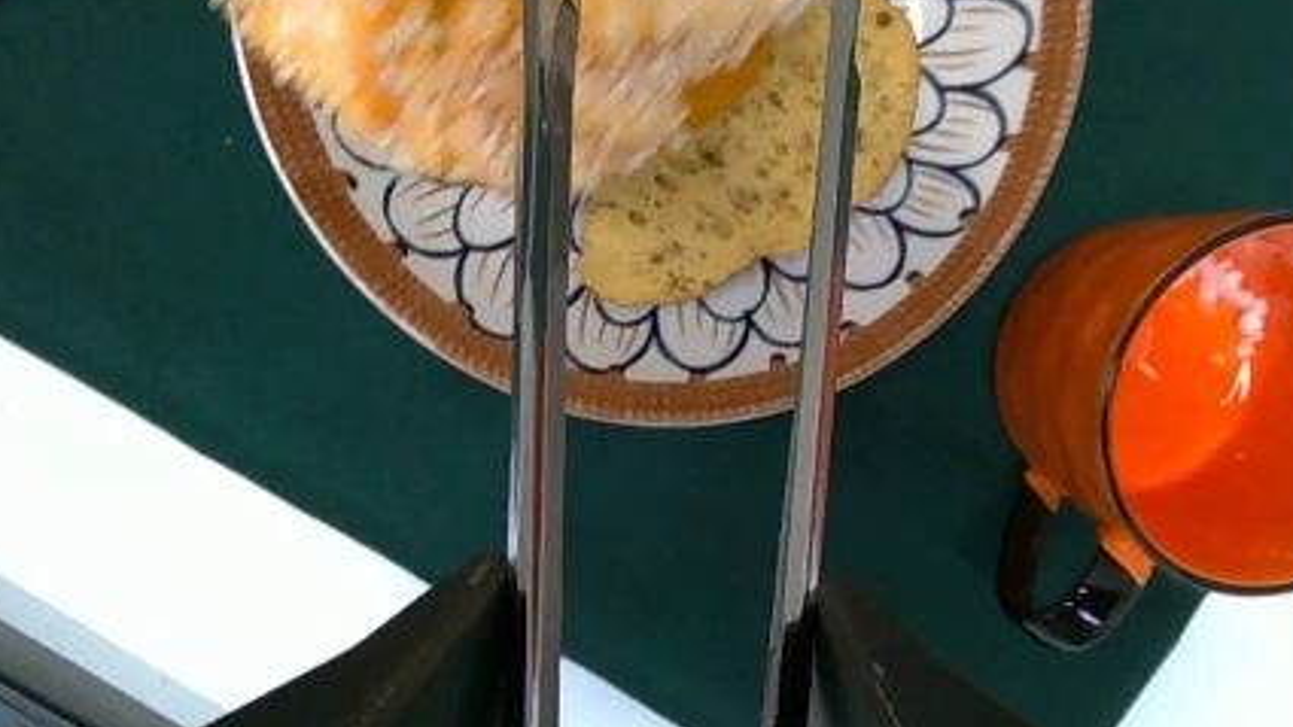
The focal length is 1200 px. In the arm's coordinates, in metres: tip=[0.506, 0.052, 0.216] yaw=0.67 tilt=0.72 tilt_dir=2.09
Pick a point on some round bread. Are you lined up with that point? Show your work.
Round bread: pixel (676, 229)
Spot straight below the gripper: (600, 417)
Offset right in the image ~ 0.021 m
Offset up in the image ~ 0.047 m
Image right, in the arm's axes = (cos(yaw), sin(yaw)) = (cos(0.67), sin(0.67)) = (0.784, 0.621)
Image up, in the arm's axes = (-sin(yaw), cos(yaw)) = (-0.621, 0.784)
Move = offset right * image right + offset up * image up = 0.021 * (0.784, 0.621) + 0.047 * (-0.621, 0.784) = (-0.013, 0.050) m
Target = tip + move = (0.506, 0.052) + (-0.013, 0.050) = (0.493, 0.102) m
Distance to move = sqrt((-0.013)**2 + 0.050**2) = 0.052 m
Lined up (within 0.02 m)? 0.052 >= 0.02, so no
